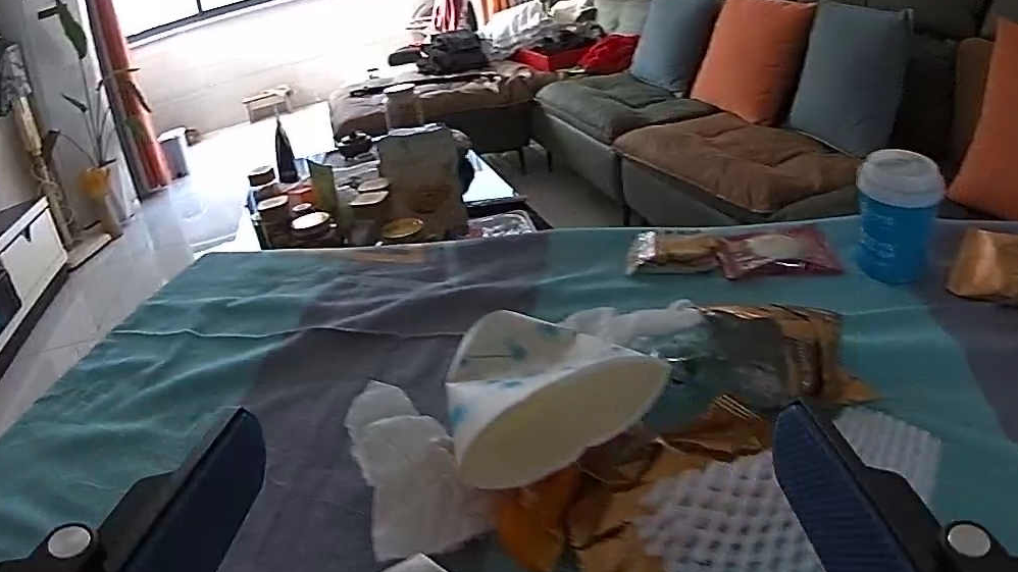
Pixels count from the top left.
- Turn the image upside down: which of the tipped paper cup @ [552, 408] or the blue-labelled cup @ [899, 214] would now appear lower?
= the blue-labelled cup
- Would `dist(the blue-labelled cup @ [899, 214]) > dist(the tipped paper cup @ [552, 408])` evaluate to true, with dist measured from the camera?
= yes
- Which of the blue-labelled cup @ [899, 214] or the tipped paper cup @ [552, 408] could be slid right, as the camera sees it, without getting any closer to the other?
= the blue-labelled cup
- Would a line sliding down from the top of the photo reach the tipped paper cup @ [552, 408] before the blue-labelled cup @ [899, 214]?
= no
